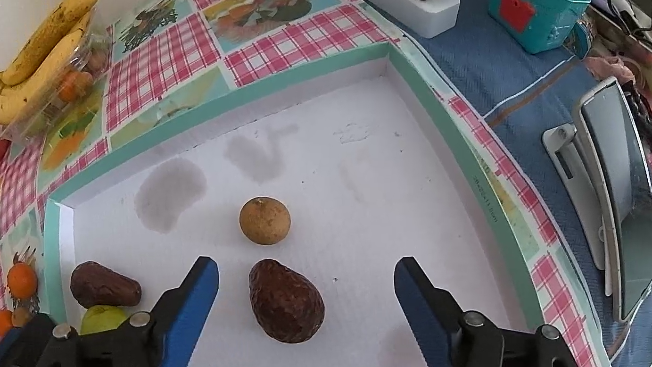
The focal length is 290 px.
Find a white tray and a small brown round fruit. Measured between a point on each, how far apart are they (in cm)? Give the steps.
White tray: pixel (372, 186), depth ≈ 16.1 cm
Small brown round fruit: pixel (264, 218), depth ≈ 14.1 cm
Gap across the image ≈ 6.0 cm
Depth gap = 16.1 - 14.1 = 2.0 cm
Distance = √(gap across the image² + depth gap²) = √(6.0² + 2.0²) = 6.3 cm
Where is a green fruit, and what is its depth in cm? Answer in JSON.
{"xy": [102, 318], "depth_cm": 12.3}
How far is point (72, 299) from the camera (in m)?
0.158
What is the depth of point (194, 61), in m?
0.217
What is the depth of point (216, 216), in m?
0.169
